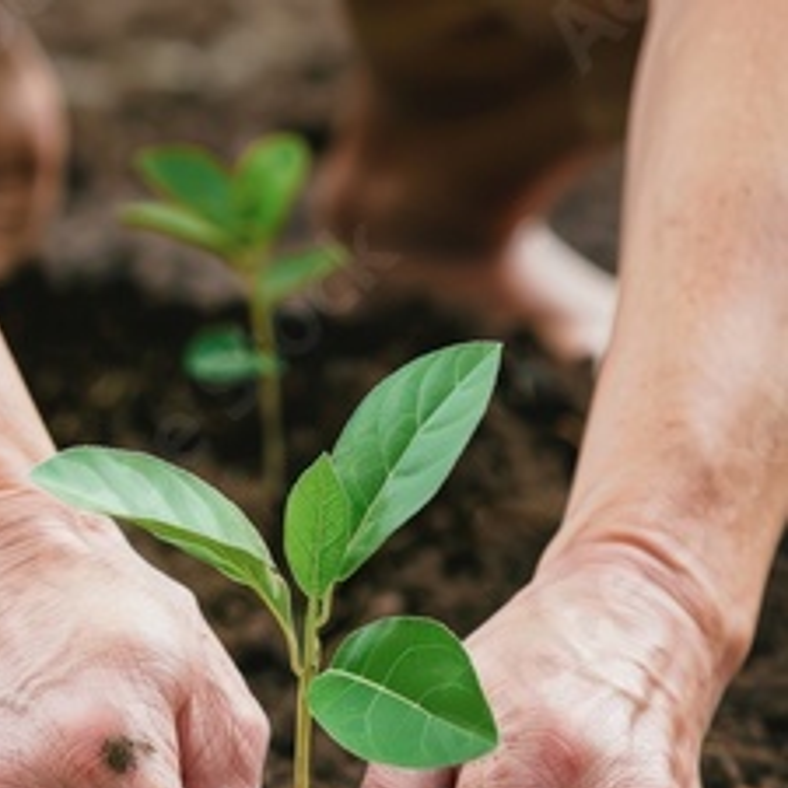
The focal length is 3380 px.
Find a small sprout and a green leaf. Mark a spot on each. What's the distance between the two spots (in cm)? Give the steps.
Small sprout: at (323, 551), depth ≈ 90.1 cm
Green leaf: at (169, 513), depth ≈ 87.2 cm
Difference in the image plane ≈ 4.1 cm
Depth difference = 90.1 - 87.2 = 2.9 cm
Total distance = √(difference in the image plane² + depth difference²) = √(4.1² + 2.9²) = 5.0 cm
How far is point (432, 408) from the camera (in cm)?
89.7
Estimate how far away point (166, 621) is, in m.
0.92
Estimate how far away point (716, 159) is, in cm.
100.4
